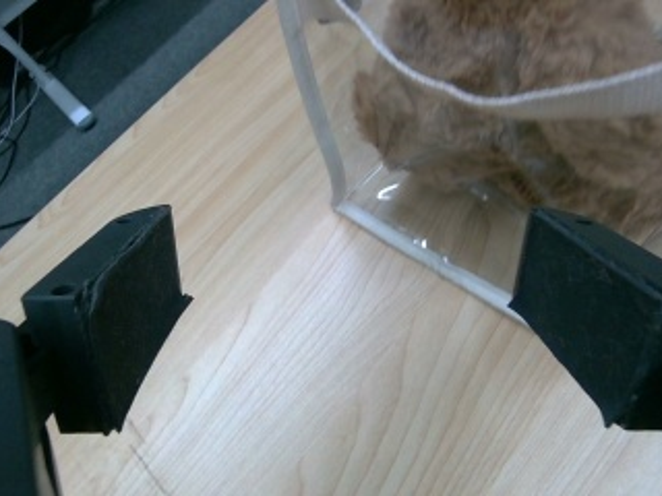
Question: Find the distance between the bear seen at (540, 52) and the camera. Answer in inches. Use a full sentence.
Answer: The camera is separated from the bear seen at (540, 52) by 7.0 in.

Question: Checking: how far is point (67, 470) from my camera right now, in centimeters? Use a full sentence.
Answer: From the viewpoint of this photo, point (67, 470) is 28.6 cm away.

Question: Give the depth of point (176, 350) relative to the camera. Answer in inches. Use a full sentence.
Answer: Seen from the camera, point (176, 350) lies at a depth of 12.2 in.

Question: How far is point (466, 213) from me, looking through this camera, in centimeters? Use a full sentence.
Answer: Measured from the camera, point (466, 213) is 30.8 cm away.

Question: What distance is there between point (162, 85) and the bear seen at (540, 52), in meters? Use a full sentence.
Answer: The segment joining point (162, 85) and the bear seen at (540, 52) has a length of 1.631 m.

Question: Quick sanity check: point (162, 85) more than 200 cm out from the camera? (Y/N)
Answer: N

